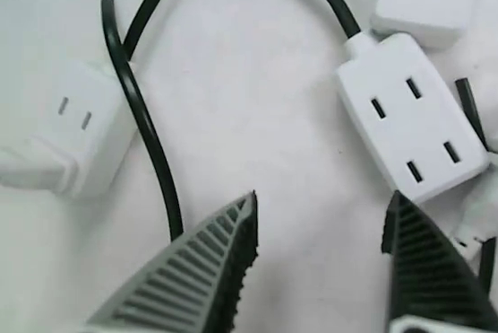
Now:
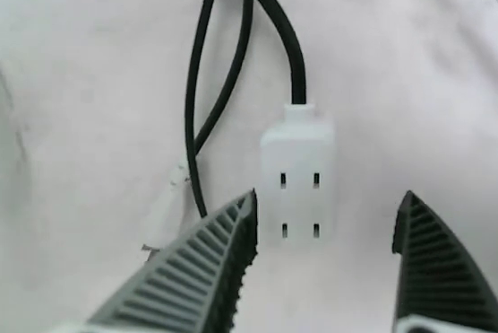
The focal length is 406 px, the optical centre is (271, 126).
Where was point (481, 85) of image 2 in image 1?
out of view
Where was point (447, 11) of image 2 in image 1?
out of view
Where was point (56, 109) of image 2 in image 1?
out of view
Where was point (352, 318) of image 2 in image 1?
out of view
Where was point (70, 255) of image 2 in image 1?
out of view
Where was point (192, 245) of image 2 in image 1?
on the gripper
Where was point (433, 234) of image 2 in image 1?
on the gripper
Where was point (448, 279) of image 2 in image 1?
on the gripper
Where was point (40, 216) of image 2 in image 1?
out of view
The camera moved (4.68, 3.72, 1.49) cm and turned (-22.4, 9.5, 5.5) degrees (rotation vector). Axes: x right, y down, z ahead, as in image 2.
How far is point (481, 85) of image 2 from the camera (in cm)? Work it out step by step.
Same point in image 1: out of view, so can't triangulate
Depth ≈ 13.8 cm
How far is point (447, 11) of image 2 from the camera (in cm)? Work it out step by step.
Same point in image 1: out of view, so can't triangulate
Depth ≈ 12.9 cm
